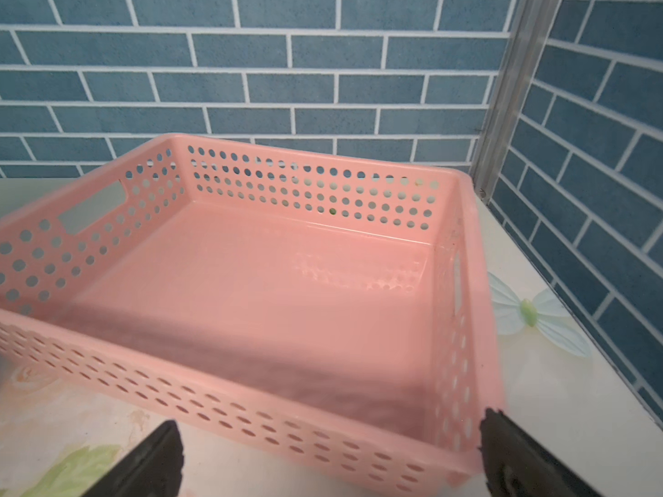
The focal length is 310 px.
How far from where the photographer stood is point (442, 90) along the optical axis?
1.460 ft

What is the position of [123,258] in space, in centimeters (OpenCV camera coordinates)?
(-21.8, 1.0, 31.5)

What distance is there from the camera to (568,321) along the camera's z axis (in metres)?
0.279

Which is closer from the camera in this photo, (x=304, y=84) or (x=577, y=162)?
(x=577, y=162)

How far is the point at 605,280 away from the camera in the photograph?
0.314 m

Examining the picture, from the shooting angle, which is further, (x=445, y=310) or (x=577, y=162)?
(x=577, y=162)

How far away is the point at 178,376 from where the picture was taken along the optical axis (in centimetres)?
13.6

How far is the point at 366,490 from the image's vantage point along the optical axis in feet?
0.564

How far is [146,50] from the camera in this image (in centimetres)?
39.9

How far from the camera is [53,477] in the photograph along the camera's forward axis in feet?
0.561

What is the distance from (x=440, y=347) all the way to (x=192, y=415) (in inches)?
6.55

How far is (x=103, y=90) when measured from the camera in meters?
0.424

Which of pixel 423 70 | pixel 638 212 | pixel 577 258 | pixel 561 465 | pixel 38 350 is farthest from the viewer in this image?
pixel 423 70

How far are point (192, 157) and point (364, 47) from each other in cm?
25.8

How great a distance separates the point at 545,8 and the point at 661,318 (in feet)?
1.098

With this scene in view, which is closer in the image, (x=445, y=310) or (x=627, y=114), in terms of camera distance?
(x=445, y=310)

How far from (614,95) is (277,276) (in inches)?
14.46

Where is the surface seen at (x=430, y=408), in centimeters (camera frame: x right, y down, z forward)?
(6.6, 10.0, 20.5)

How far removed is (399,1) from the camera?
0.380m

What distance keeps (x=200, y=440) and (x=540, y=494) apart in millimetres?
185

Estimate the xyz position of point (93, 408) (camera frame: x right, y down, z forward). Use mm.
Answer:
(-161, 100, 200)

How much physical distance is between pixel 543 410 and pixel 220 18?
1.632 ft

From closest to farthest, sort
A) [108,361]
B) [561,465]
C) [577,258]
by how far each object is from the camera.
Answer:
[561,465] < [108,361] < [577,258]
